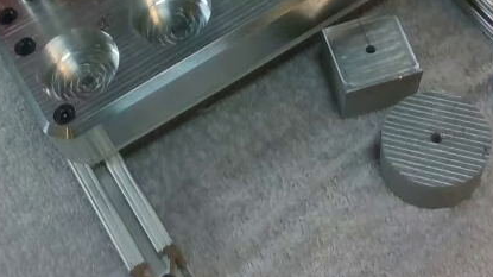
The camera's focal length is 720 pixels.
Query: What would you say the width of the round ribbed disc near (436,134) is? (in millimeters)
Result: 48 mm
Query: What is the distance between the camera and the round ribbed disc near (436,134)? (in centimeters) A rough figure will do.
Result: 34 cm
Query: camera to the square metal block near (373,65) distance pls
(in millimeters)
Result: 355 mm
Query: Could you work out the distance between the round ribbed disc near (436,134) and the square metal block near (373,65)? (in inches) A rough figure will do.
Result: 2 in
